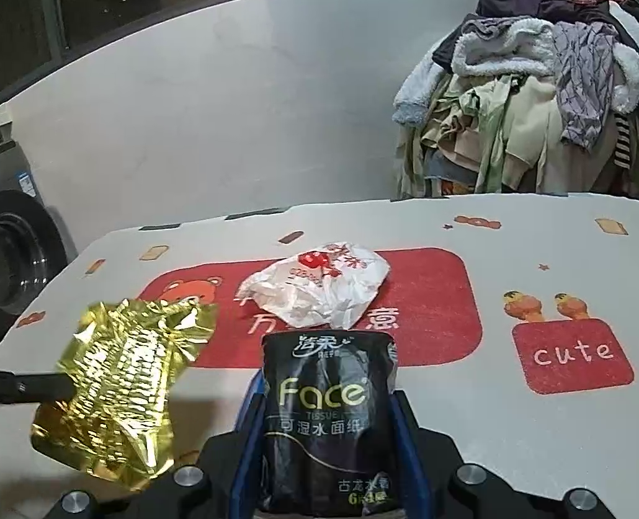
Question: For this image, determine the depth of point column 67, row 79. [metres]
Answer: 0.965

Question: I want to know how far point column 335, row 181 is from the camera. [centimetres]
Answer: 124.1

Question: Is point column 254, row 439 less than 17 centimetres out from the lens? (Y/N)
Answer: Y

